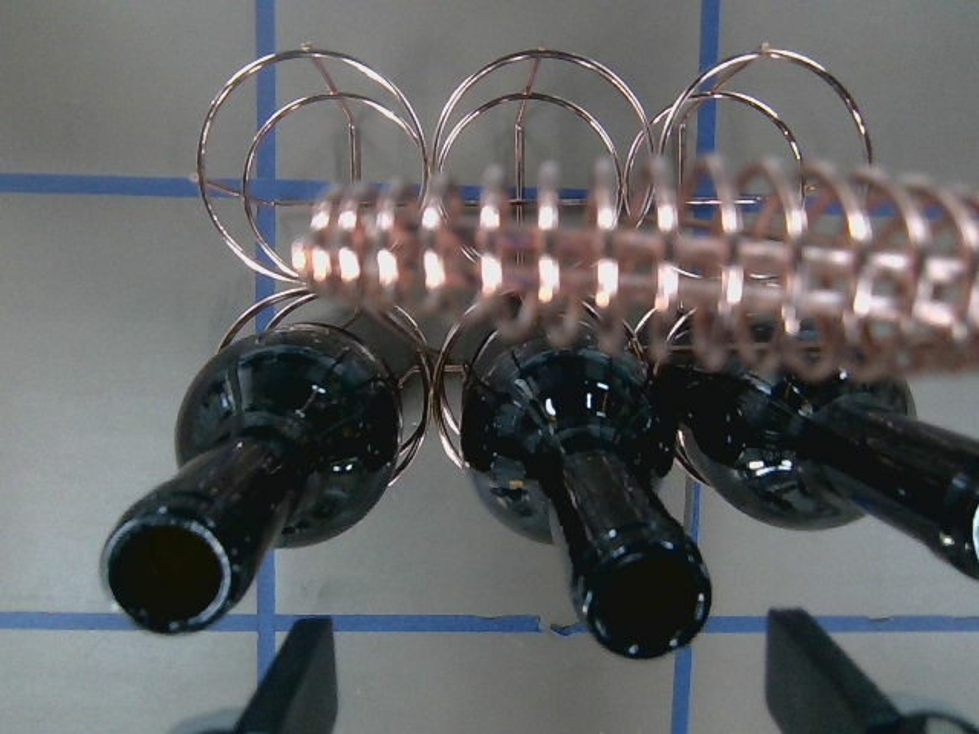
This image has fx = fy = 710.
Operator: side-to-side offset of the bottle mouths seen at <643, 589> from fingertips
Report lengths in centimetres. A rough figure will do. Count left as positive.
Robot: -2
